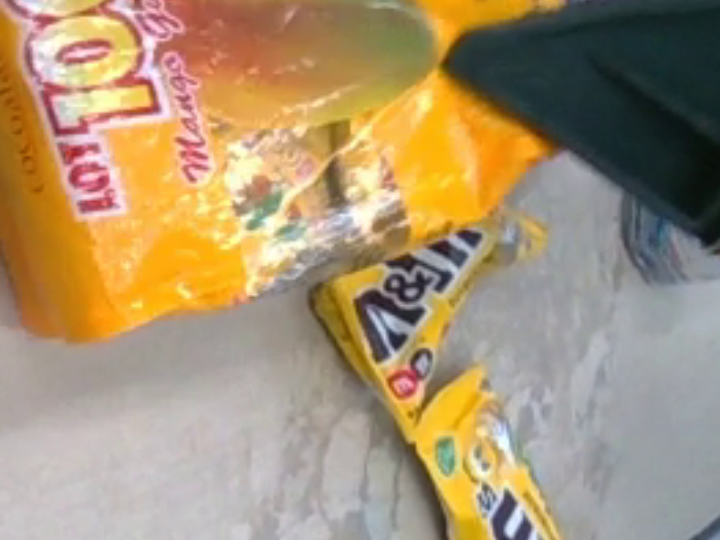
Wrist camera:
- the spot at <636, 83> distance from the spot at <663, 407> (cm): 33.4
- proximity winner the spot at <291, 302> vs the spot at <663, 407>: spot at <291, 302>
- the spot at <704, 489> depth from viewpoint (cm): 66.6
- lens-to-spot at <636, 83> distance (cm): 33.7
